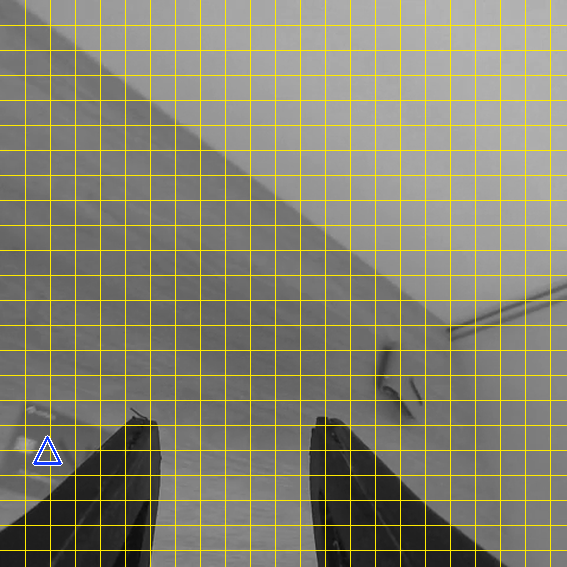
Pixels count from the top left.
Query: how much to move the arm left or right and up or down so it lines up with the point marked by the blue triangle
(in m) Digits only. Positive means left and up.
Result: 0.119, -0.151
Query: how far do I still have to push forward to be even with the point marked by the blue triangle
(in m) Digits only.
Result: 0.140
